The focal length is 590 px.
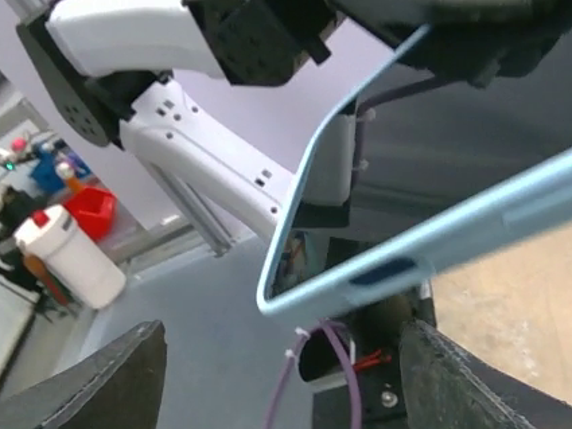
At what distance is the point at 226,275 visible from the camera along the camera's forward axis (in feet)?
2.667

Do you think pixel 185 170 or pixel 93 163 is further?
pixel 93 163

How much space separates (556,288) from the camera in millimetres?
513

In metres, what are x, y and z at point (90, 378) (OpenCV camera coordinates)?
(-0.034, 0.029, 0.099)

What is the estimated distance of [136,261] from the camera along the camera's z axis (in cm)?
100.0

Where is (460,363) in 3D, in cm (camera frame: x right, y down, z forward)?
(3.2, 2.8, 10.7)

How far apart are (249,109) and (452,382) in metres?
0.689

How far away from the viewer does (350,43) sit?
2.311 feet

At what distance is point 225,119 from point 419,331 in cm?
67.3

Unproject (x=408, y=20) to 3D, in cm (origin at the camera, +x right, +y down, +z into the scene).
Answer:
(3.1, -5.0, 15.5)

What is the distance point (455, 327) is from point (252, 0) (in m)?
0.369

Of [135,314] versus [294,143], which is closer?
[294,143]

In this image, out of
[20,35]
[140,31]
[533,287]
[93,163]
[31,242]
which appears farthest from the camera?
[93,163]

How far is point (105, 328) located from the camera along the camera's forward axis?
0.882m

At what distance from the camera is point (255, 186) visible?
1.608 ft

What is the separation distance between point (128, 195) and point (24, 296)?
90.69 inches

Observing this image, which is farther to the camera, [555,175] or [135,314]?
[135,314]

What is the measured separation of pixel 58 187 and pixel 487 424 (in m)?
1.726

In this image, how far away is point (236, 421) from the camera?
0.589 m

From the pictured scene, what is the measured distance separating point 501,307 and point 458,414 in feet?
1.535

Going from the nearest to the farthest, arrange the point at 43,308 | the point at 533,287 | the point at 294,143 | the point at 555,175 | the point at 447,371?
1. the point at 555,175
2. the point at 447,371
3. the point at 533,287
4. the point at 294,143
5. the point at 43,308

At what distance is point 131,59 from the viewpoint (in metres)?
0.415

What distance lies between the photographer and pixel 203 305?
78.5 centimetres
